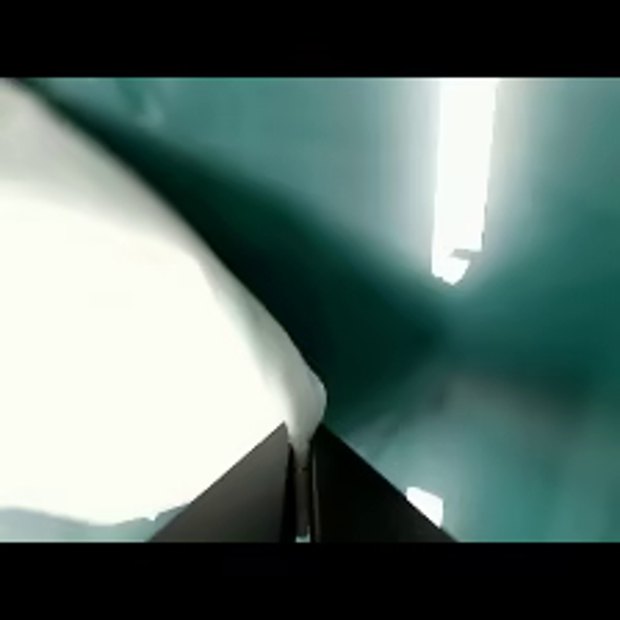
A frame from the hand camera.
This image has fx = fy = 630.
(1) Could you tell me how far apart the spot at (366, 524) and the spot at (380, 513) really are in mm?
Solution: 5
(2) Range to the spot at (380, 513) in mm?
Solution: 114
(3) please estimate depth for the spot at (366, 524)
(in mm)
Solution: 110
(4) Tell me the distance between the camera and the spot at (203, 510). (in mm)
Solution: 113
